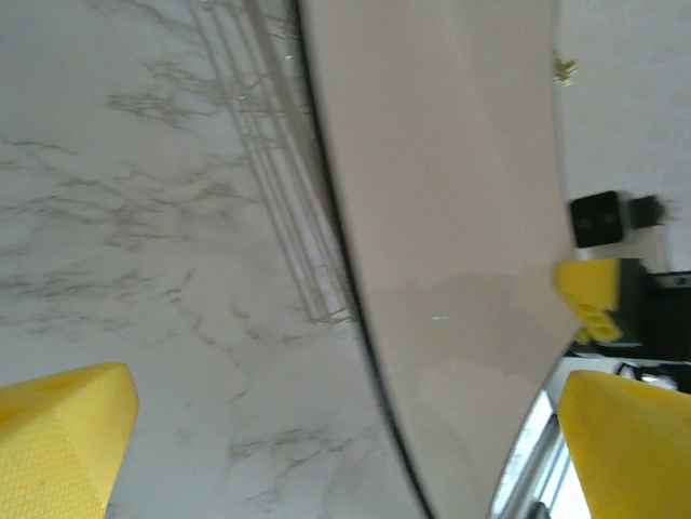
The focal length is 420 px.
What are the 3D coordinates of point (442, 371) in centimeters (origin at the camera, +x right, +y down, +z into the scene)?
(3.7, 4.3, 15.9)

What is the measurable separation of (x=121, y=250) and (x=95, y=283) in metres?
0.03

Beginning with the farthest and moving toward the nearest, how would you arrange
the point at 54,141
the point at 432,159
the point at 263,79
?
the point at 263,79 > the point at 54,141 > the point at 432,159

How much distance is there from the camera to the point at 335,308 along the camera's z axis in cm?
41.7

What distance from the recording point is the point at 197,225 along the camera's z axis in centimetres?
33.4

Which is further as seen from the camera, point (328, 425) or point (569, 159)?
point (569, 159)

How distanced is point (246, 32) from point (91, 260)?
0.29m

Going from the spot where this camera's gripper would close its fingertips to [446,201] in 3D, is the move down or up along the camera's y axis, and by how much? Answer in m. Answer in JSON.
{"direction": "up", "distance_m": 0.052}

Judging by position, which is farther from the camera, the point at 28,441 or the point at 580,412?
the point at 580,412

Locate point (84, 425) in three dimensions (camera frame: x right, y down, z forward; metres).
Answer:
(-0.049, 0.032, 0.079)

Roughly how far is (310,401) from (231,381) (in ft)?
0.26

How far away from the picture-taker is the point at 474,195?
0.629 ft

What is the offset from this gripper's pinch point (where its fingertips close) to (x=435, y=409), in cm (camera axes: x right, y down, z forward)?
(3.2, 2.5, 5.8)

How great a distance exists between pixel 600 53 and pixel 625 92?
0.226 feet

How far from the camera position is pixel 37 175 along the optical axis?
0.26 meters

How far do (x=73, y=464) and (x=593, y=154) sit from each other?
749mm

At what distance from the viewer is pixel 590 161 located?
2.150 ft

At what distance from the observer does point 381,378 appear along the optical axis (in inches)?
5.30

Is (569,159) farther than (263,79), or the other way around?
(569,159)

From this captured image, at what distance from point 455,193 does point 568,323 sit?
0.481ft

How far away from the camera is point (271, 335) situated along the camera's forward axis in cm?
35.6

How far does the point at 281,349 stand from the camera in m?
0.36

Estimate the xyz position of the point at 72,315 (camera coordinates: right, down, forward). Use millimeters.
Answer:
(-166, 35, 256)

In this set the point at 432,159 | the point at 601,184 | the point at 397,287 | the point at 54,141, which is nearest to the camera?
the point at 397,287

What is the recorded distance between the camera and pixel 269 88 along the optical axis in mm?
439

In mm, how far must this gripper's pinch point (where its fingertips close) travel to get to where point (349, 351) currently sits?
326

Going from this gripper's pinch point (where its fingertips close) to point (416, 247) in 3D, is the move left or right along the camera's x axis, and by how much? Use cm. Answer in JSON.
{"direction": "right", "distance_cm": 2.5}
